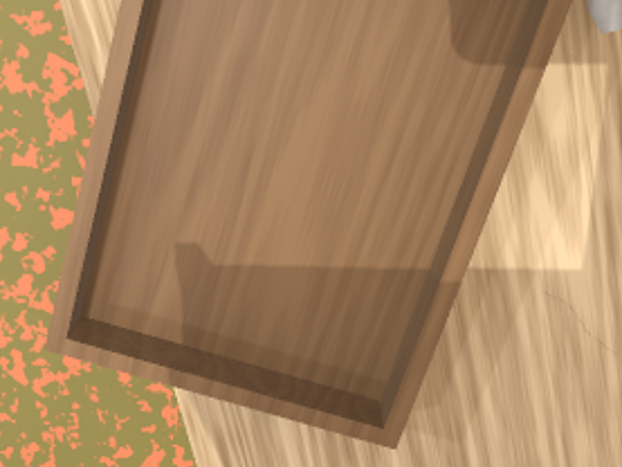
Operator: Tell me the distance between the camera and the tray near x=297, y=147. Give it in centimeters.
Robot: 25.0 centimetres
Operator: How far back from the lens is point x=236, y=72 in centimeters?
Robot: 24.3 centimetres
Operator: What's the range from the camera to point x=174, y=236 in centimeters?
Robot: 25.9 centimetres
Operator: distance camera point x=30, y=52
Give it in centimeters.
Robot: 24.4 centimetres
